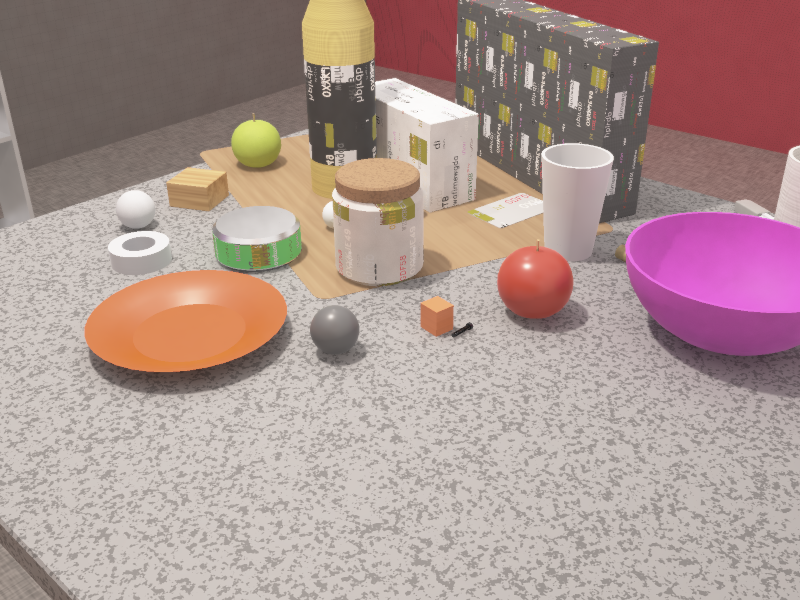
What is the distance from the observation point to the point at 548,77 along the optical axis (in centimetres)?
93.4

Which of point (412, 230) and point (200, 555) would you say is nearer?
point (200, 555)

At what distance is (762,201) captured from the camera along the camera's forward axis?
3283mm

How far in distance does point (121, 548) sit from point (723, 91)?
3758 mm

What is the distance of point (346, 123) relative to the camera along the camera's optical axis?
3.098 ft

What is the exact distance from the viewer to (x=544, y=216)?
0.849 meters

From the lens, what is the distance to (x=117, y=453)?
1.990 feet

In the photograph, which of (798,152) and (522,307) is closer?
(522,307)

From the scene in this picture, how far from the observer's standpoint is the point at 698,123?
153.97 inches

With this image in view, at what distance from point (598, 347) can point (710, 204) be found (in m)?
0.340

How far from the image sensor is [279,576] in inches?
20.05

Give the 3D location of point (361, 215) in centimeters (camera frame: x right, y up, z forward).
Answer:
(-3.4, 7.4, 77.2)

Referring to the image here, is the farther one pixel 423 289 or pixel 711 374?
pixel 423 289

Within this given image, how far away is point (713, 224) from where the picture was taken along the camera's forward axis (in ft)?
2.582

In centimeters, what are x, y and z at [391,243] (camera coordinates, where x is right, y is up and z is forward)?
(-0.8, 5.0, 78.5)

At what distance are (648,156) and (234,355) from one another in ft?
10.852

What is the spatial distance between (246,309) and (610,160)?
0.358 m
